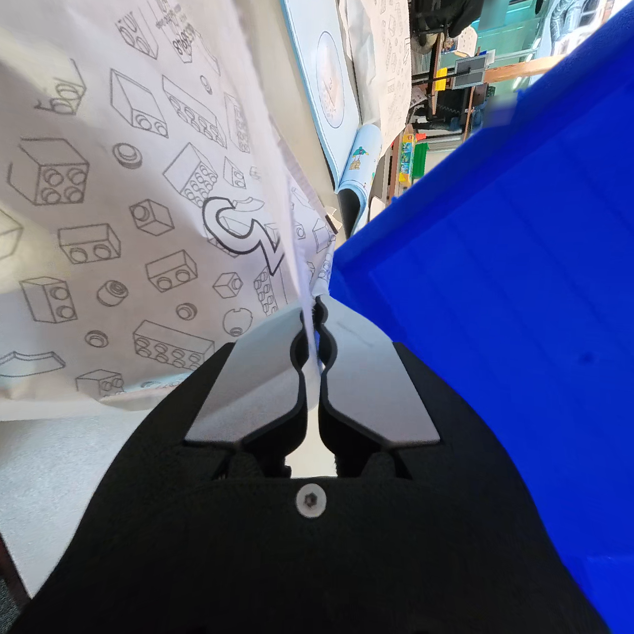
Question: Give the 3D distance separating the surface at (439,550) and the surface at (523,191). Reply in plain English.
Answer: Straight-line distance, the surface at (439,550) to the surface at (523,191): 20.2 centimeters.

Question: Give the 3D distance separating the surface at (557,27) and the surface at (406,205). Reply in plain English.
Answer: Straight-line distance, the surface at (557,27) to the surface at (406,205): 770.7 centimeters.

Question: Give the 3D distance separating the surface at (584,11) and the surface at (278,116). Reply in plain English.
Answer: Straight-line distance, the surface at (584,11) to the surface at (278,116): 759.0 centimeters.

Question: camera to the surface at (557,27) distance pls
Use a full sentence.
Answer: The surface at (557,27) lies at roughly 455.0 centimeters from the camera.

